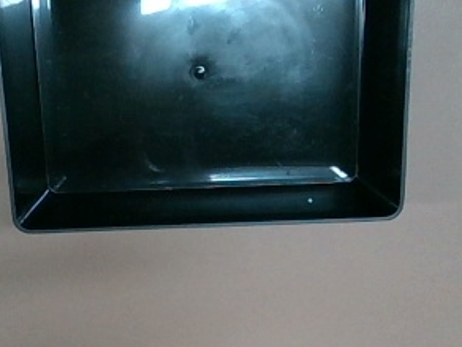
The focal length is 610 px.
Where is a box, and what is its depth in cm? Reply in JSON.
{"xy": [386, 72], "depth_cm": 51.7}
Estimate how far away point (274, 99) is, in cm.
57.6
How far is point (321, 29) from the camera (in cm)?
55.9
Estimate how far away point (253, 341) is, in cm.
63.9
